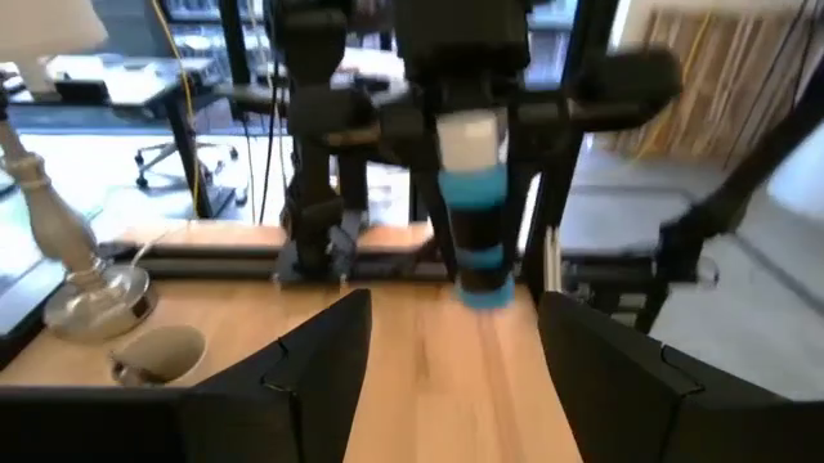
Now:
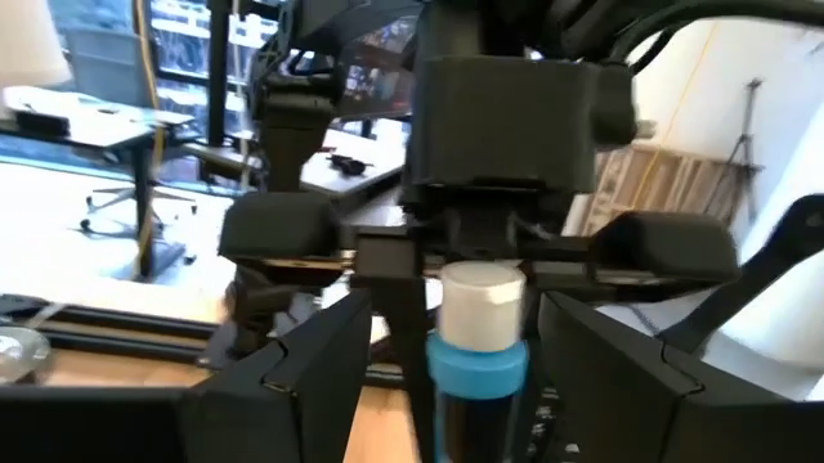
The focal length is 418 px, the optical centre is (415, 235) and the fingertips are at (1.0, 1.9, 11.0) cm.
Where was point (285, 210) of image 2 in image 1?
[326, 97]
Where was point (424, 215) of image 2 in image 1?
[422, 83]
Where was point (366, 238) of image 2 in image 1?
[386, 106]
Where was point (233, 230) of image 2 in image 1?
[294, 120]
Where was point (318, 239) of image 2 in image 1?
[354, 112]
